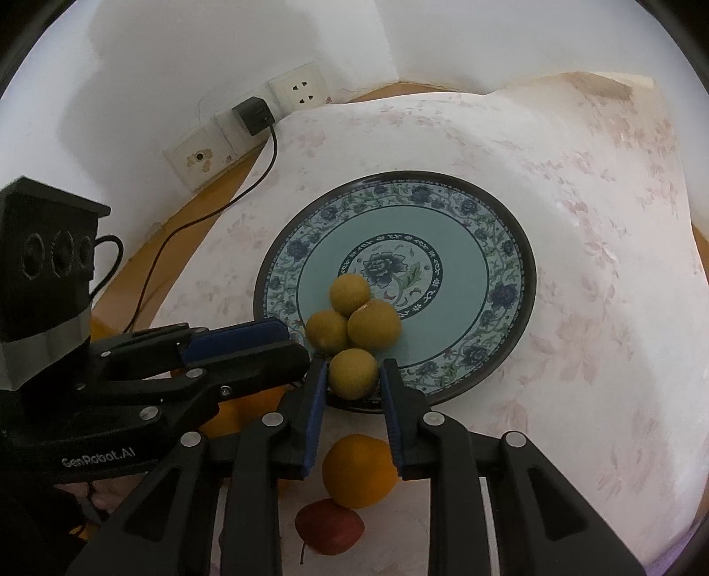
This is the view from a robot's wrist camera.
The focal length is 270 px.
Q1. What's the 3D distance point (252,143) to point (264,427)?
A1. approx. 0.417 m

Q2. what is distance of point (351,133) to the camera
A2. approx. 0.280 m

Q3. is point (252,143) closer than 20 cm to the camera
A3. no

